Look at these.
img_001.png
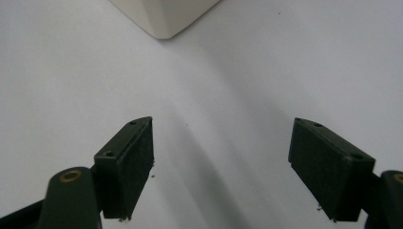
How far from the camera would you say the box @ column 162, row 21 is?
About 13.9 cm.

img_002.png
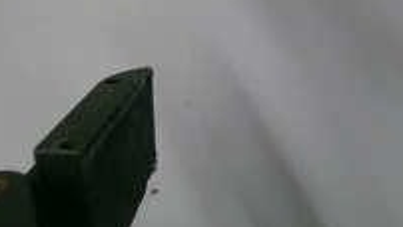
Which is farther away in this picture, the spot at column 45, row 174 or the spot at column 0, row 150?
The spot at column 0, row 150 is the farther one.

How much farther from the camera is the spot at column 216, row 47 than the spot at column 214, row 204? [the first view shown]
The spot at column 216, row 47 sits 3.4 cm further back.

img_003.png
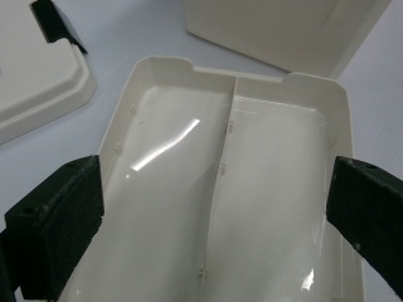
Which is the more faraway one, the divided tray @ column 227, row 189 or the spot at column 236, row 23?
Probably the spot at column 236, row 23.

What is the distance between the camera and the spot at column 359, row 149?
21.7 cm or so.

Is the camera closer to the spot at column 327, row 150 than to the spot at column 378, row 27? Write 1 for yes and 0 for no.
1

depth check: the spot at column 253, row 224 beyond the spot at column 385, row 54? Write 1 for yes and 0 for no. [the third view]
0

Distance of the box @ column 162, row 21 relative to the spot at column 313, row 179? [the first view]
Estimated: 12.7 cm.

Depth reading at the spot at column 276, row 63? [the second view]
Depth: 16.1 cm.

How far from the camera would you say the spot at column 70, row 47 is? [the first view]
Maybe 16.7 cm.

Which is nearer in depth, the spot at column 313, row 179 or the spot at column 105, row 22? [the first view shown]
The spot at column 313, row 179 is closest.

